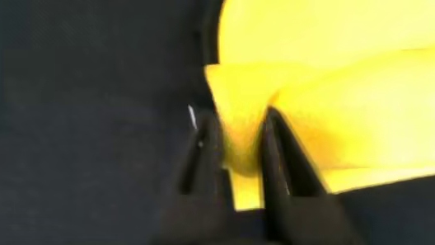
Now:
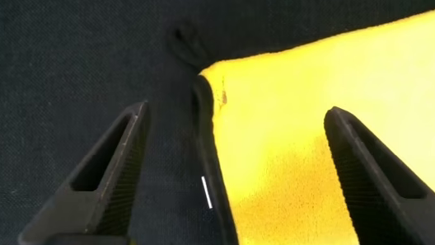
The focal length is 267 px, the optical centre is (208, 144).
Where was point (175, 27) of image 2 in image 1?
out of view
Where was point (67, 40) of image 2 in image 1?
out of view
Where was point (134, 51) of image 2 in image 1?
out of view
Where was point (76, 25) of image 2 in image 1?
out of view
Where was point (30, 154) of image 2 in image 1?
out of view
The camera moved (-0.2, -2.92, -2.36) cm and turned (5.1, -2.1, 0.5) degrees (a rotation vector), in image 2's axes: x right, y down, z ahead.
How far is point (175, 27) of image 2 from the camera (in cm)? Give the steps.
Same point in image 1: out of view, so can't triangulate
Depth by eye ≈ 18.9 cm
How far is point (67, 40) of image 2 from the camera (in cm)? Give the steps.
Same point in image 1: out of view, so can't triangulate
Depth by eye ≈ 18.9 cm
